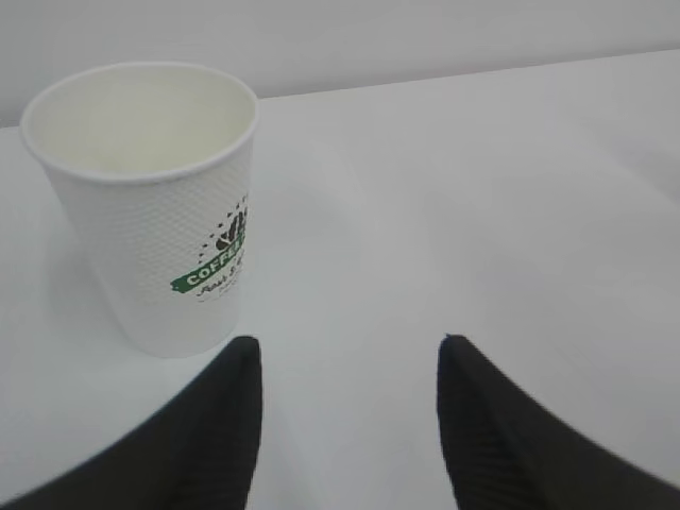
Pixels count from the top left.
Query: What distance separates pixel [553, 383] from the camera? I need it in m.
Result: 0.253 m
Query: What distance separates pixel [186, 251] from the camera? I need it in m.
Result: 0.199 m
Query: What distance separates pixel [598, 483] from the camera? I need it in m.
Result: 0.066 m
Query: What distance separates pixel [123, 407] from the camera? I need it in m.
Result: 0.227 m
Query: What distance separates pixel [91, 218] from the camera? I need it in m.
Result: 0.180 m
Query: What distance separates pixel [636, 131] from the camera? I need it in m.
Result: 0.460 m
